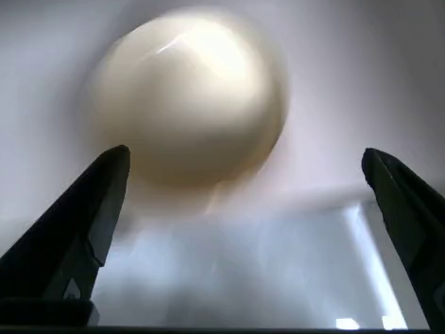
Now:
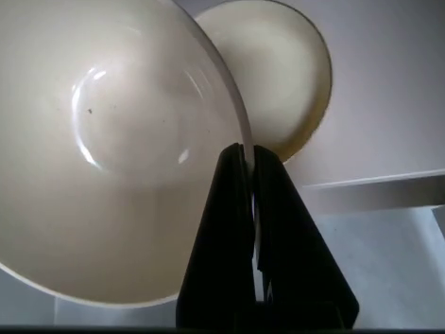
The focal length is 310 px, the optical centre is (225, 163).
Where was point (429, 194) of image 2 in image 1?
hidden
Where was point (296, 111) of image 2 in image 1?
[247, 126]
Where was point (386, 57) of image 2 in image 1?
[330, 78]
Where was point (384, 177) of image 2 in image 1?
[328, 192]
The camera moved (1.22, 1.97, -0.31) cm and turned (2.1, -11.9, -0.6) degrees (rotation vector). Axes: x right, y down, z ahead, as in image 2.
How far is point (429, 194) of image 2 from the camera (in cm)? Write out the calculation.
In image 1: hidden, so can't triangulate
Depth by eye ≈ 40.9 cm
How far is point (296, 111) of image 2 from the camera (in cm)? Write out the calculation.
In image 1: (247, 126)
Lens distortion: small
Without the rotation = (247, 126) rotated by (-2.1, 11.9, 0.6) degrees = (314, 137)
Disparity in y = 137 − 111 = 26 px
Pixels from centre = 137 − 163 = -26 px
Depth = (focal length × move down − pixels from centre × move ahead) ÷ disparity = (310 × 1.97 − (-26) × (-0.31)) ÷ 26 = (610.7 − 8.06) ÷ 26 = 602.64 ÷ 26 = 23.2 cm
